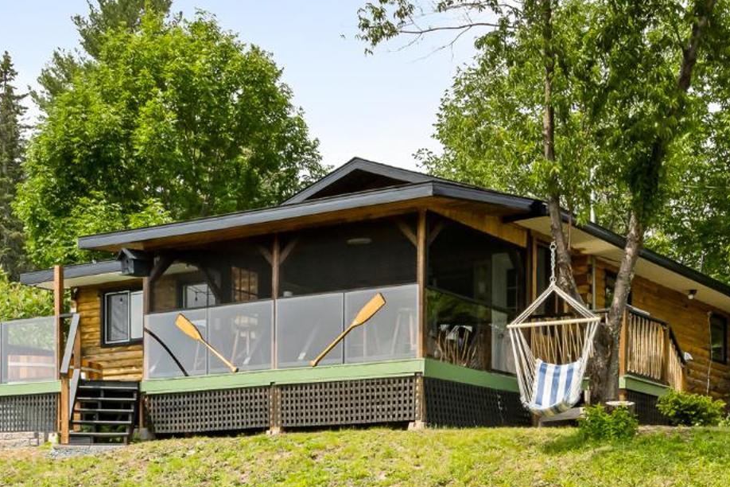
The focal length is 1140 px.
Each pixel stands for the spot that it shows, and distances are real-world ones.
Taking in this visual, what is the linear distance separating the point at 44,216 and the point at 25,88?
16843mm

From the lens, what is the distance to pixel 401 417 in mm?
14743

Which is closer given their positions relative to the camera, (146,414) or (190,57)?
(146,414)

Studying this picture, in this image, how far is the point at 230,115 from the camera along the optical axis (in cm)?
3277

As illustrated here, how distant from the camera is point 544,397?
1255 cm

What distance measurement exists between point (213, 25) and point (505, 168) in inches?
481

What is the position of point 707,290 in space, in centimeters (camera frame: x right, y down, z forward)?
(642, 85, 2082)

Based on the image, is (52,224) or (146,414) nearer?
(146,414)

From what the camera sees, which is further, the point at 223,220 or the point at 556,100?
the point at 223,220

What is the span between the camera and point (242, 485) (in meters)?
13.0

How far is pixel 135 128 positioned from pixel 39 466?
17.4 m

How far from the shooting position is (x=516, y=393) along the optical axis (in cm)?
1648

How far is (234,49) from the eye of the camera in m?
32.8

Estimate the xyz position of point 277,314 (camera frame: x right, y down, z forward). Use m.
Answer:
(-1.21, 1.00, 16.21)

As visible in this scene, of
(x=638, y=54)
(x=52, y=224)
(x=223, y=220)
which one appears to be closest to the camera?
(x=638, y=54)

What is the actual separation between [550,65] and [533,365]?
3.69 metres

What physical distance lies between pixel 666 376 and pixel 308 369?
6439mm

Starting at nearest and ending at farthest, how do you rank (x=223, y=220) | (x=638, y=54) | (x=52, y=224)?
(x=638, y=54), (x=223, y=220), (x=52, y=224)

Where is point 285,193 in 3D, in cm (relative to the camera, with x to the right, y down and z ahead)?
(-227, -142, 3419)

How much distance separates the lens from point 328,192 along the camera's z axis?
17869mm

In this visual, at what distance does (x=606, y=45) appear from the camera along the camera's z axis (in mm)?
13735

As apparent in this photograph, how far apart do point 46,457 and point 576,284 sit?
8505 mm

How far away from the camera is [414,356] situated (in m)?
14.9
